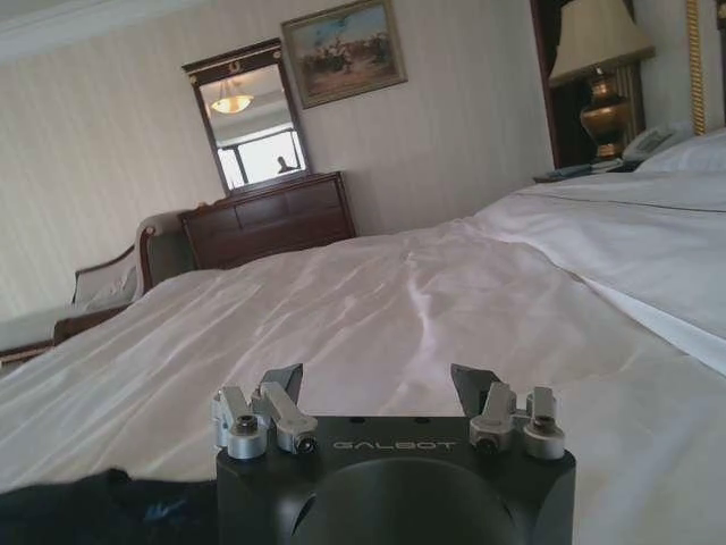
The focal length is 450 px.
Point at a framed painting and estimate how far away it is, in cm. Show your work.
Location: (343, 53)
Endpoints: (291, 66), (397, 37)
Size in the image = sqrt((397 - 291)**2 + (66 - 37)**2) = 110 px
Real size ~ 77.4 cm
Distance = focal length * real size / size in the image = 450 * 77.4 / 110 = 316.6 cm
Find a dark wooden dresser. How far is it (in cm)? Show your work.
Location: (267, 219)
Endpoints: (191, 245), (346, 201)
Size in the image = sqrt((346 - 191)**2 + (245 - 201)**2) = 161 px
Real size ~ 110.8 cm
Distance = focal length * real size / size in the image = 450 * 110.8 / 161 = 309.7 cm
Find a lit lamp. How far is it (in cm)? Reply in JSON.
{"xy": [598, 68], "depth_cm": 193.9}
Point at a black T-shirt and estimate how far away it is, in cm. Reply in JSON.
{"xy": [103, 509], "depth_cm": 35.8}
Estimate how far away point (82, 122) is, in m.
3.317
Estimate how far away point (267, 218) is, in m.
2.984
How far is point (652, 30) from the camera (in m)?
1.915
